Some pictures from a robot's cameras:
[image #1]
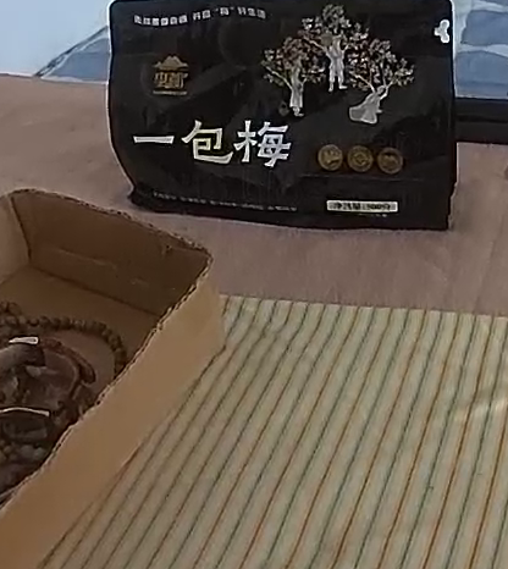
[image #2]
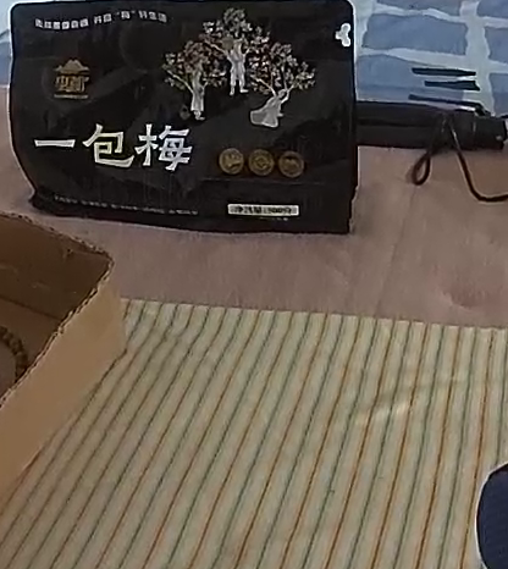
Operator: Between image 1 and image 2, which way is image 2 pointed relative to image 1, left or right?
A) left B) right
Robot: B
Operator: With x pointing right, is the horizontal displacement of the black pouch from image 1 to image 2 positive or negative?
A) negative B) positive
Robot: A
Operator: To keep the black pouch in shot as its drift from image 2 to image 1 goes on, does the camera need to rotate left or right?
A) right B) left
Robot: A
